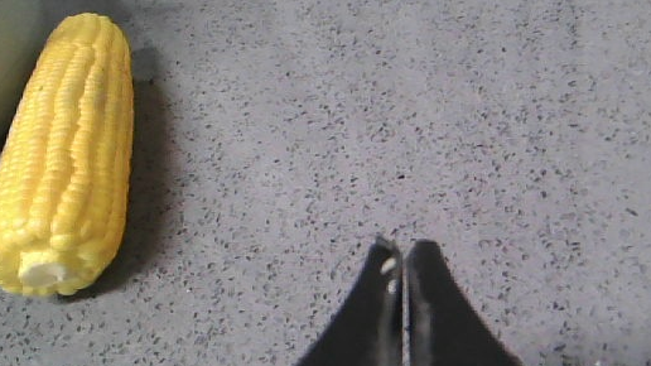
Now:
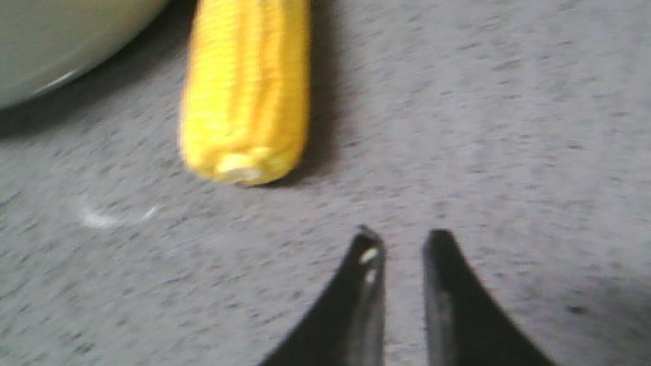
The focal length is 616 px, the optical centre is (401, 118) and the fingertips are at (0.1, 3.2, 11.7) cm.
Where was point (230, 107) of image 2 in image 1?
[24, 200]
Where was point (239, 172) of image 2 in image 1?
[42, 272]
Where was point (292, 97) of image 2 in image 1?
[99, 185]
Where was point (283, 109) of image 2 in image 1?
[86, 195]
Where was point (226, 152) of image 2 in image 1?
[23, 249]
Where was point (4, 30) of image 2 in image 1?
out of view
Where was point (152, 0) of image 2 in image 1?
out of view
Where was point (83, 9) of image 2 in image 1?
out of view
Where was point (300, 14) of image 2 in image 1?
[115, 113]
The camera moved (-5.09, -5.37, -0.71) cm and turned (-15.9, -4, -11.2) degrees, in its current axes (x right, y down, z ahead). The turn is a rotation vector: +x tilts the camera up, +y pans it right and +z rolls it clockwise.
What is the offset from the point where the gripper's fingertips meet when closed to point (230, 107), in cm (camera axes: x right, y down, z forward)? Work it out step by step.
Match in image 1: (24, 200)
Lens distortion: small
Without the rotation = (24, 200) rotated by (15.9, 4, 11.2) degrees = (83, -40)
Disparity in x = 83 - 230 = -147 px
Pixels from centre = 83 - 401 = -318 px
Depth = (focal length * move right - pixels from centre * move ahead) / disparity = (616 * (-5.09) - (-318) * (-0.71)) / (-147) = (-3135.44 - 225.78) / (-147) = -3361.22 / (-147) = 22.9 cm
Right of the camera = (x - centre x) * depth / focal length = (230 - 401) * 22.9 / 616 = -6.4 cm
Down from the camera = (y - centre y) * depth / focal length = (107 - 118) * 22.9 / 616 = -0.4 cm
From the fingertips = (right, down, depth) - fingertips = (-6.4, -0.4, 22.9) - (0.1, 3.2, 11.7) = (-6.5, -3.6, 11.2) cm
Is that point where the fingertips would close? no
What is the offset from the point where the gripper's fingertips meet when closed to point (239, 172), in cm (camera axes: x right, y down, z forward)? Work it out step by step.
Match in image 1: (42, 272)
Lens distortion: small
Without the rotation = (42, 272) rotated by (15.9, 4, 11.2) degrees = (97, 32)
Disparity in x = 97 - 239 = -142 px
Pixels from centre = 97 - 401 = -304 px
Depth = (focal length * move right - pixels from centre * move ahead) / disparity = (616 * (-5.09) - (-304) * (-0.71)) / (-142) = (-3135.44 - 215.84) / (-142) = -3351.28 / (-142) = 23.6 cm
Right of the camera = (x - centre x) * depth / focal length = (239 - 401) * 23.6 / 616 = -6.2 cm
Down from the camera = (y - centre y) * depth / focal length = (172 - 118) * 23.6 / 616 = 2.1 cm
From the fingertips = (right, down, depth) - fingertips = (-6.2, 2.1, 23.6) - (0.1, 3.2, 11.7) = (-6.3, -1.1, 11.9) cm
Is that point where the fingertips would close? no
